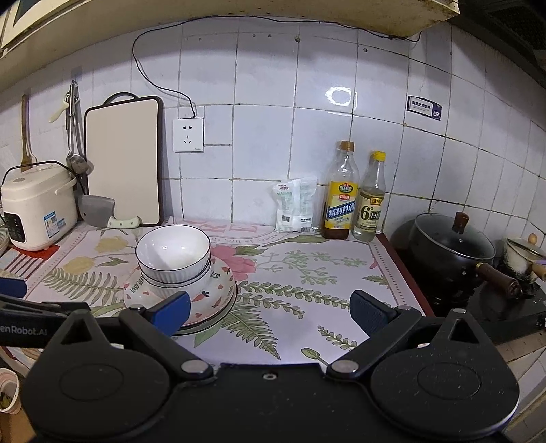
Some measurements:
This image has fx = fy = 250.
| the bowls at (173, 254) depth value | 16.1 in |
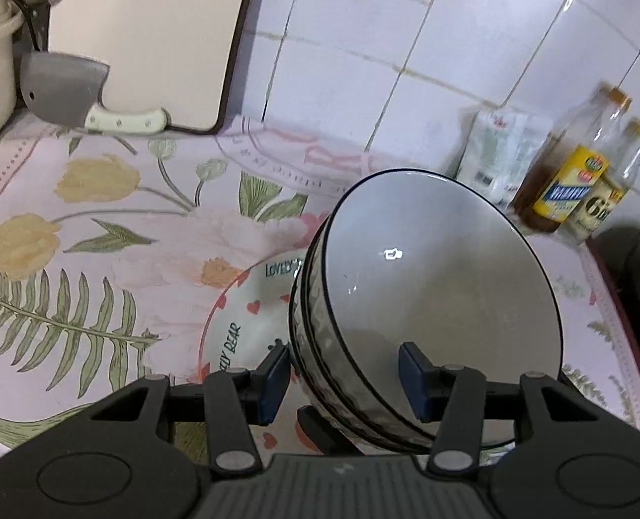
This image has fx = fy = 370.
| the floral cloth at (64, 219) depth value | 11.8 in |
